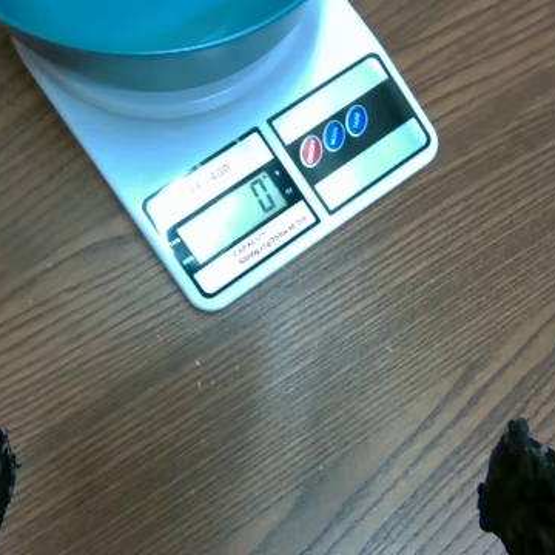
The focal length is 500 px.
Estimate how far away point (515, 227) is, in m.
0.270
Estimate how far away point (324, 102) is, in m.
0.246
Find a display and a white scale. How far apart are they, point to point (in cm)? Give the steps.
Display: pixel (253, 201), depth ≈ 24.0 cm
White scale: pixel (244, 161), depth ≈ 23.9 cm
Offset in the image plane ≈ 2.0 cm
Depth offset = 24.0 − 23.9 = 0.1 cm
Straight-line distance = √(offset in the image plane² + depth offset²) = √(2.0² + 0.1²) = 2.0 cm
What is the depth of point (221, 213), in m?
0.237
